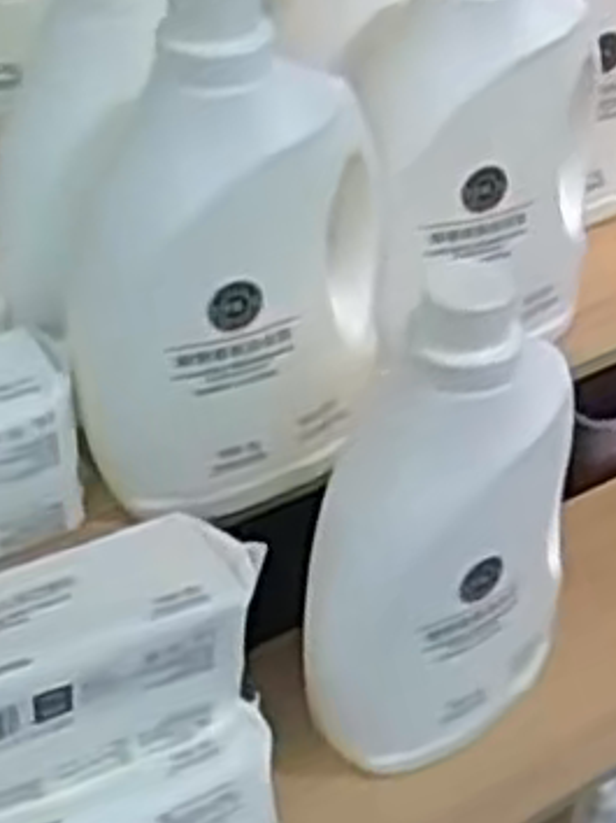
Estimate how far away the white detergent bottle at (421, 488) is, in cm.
78.7
